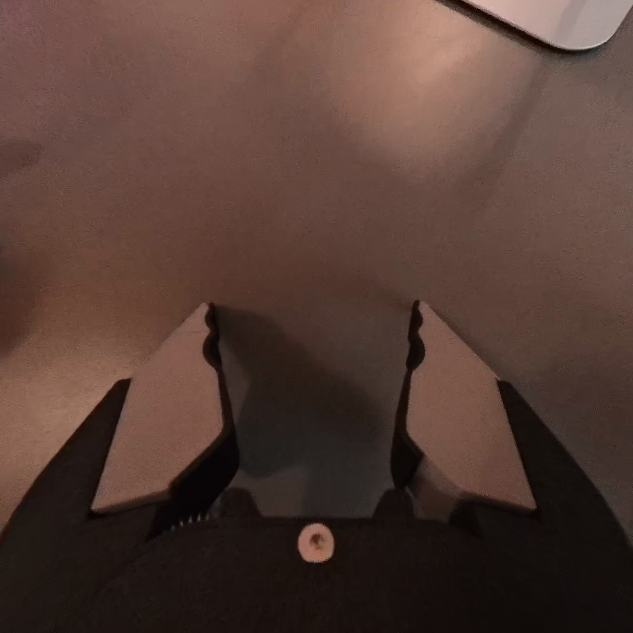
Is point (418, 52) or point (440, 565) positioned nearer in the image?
point (440, 565)

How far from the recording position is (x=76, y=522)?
54 millimetres

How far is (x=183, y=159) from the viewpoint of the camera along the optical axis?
0.173 metres

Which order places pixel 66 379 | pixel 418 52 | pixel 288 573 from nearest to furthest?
1. pixel 288 573
2. pixel 66 379
3. pixel 418 52

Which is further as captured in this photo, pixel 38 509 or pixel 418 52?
pixel 418 52

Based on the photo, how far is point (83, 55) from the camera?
0.624 feet

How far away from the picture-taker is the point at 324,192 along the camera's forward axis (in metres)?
0.169

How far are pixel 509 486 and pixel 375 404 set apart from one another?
81 millimetres

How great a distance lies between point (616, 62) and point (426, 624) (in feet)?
0.972

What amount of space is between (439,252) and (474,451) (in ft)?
0.381

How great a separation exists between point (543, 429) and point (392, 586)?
0.054 m

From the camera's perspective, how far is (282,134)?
178 millimetres

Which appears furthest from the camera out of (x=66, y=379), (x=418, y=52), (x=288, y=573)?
(x=418, y=52)

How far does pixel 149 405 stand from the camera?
0.257ft

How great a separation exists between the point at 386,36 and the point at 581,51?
0.118 metres

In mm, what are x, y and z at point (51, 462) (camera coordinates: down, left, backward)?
(31, 56, -64)

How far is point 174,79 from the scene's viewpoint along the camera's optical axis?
0.187 metres

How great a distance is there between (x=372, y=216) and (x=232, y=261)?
7.7 cm

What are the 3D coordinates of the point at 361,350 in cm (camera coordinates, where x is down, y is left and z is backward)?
(1.7, -2.2, -14.7)

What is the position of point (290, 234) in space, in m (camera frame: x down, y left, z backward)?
(-0.042, 0.013, -0.163)

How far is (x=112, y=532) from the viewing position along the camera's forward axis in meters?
0.052

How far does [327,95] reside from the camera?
18.5cm
